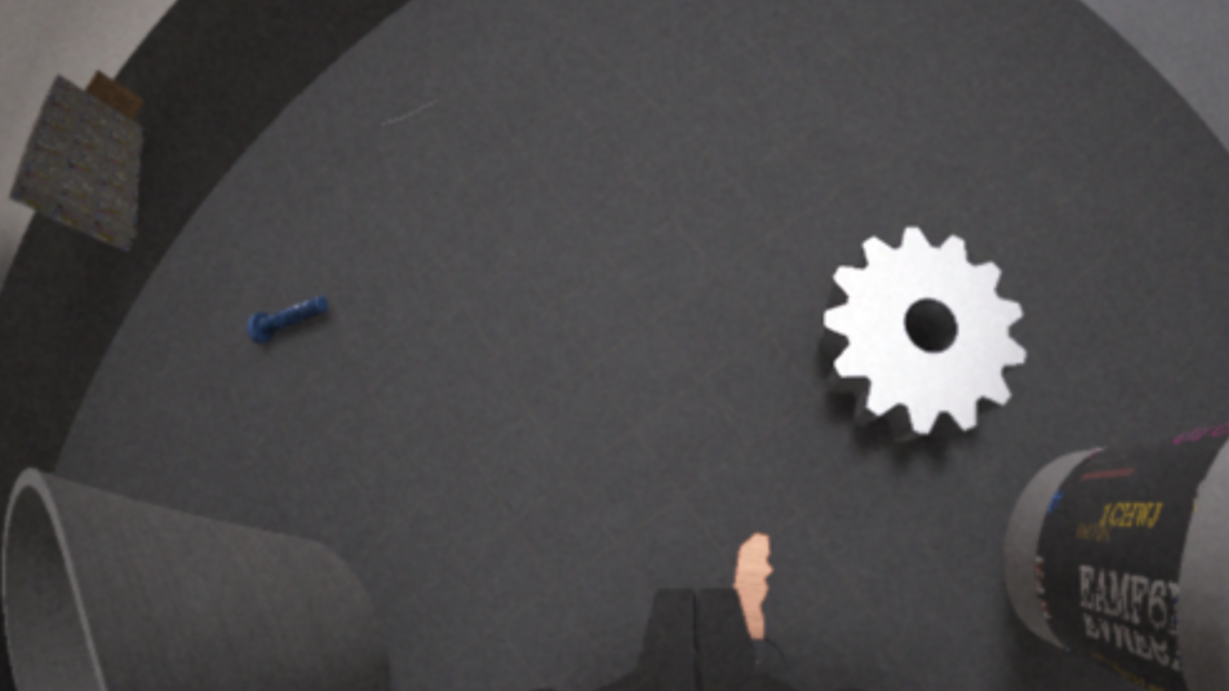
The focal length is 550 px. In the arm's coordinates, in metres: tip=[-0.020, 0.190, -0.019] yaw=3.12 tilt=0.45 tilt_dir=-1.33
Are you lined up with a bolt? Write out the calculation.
Bolt: at (266, 324)
Where the gripper would land: (701, 605)
Offset right in the image ≈ -0.128 m
Offset up in the image ≈ 0.068 m
Image right, in the arm's axes = (cos(yaw), sin(yaw)) = (cos(3.12), sin(3.12)) = (-1.000, 0.022)
Image up, in the arm's axes = (-sin(yaw), cos(yaw)) = (-0.022, -1.000)
Move = offset right × image right + offset up × image up = -0.128 × (-1.000, 0.022) + 0.068 × (-0.022, -1.000) = (0.127, -0.071) m
Goal = tip + move = (-0.020, 0.190) + (0.127, -0.071) = (0.107, 0.119) m
Distance to move = √(0.127² + (-0.071)²) = 0.145 m
Lined up (within 0.02 m)? 0.145 ≥ 0.02, so no
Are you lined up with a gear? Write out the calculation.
Gear: at (939, 316)
Where the gripper would land: (701, 605)
Offset right in the image ≈ 0.048 m
Offset up in the image ≈ 0.055 m
Image right, in the arm's axes = (cos(yaw), sin(yaw)) = (cos(3.12), sin(3.12)) = (-1.000, 0.022)
Image up, in the arm's axes = (-sin(yaw), cos(yaw)) = (-0.022, -1.000)
Move = offset right × image right + offset up × image up = 0.048 × (-1.000, 0.022) + 0.055 × (-0.022, -1.000) = (-0.049, -0.054) m
Goal = tip + move = (-0.020, 0.190) + (-0.049, -0.054) = (-0.069, 0.136) m
Distance to move = √((-0.049)² + (-0.054)²) = 0.073 m
Lined up (within 0.02 m)? 0.073 ≥ 0.02, so no
